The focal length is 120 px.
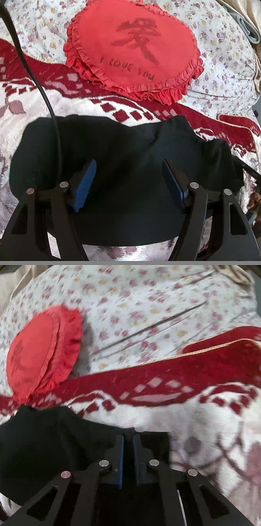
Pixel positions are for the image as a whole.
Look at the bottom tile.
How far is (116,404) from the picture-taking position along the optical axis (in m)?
0.20

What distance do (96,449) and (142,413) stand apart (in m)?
0.08

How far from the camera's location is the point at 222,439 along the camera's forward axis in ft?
0.38

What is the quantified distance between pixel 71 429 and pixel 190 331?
0.38 metres

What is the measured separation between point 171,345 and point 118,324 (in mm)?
166

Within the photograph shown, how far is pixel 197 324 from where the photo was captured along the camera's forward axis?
0.29 m

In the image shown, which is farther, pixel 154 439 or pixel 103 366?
pixel 103 366

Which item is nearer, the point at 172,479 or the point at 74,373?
the point at 172,479

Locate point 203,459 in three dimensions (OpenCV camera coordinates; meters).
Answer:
(0.087, 0.073, 0.112)

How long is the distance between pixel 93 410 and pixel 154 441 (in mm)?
114

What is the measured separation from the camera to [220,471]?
0.300 feet

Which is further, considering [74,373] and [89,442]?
[74,373]

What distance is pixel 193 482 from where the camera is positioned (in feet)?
0.17

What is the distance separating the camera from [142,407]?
184mm

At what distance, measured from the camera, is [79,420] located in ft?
0.52

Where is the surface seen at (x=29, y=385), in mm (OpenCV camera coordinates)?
(-315, -43, 292)

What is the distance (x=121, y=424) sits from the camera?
6.71 inches
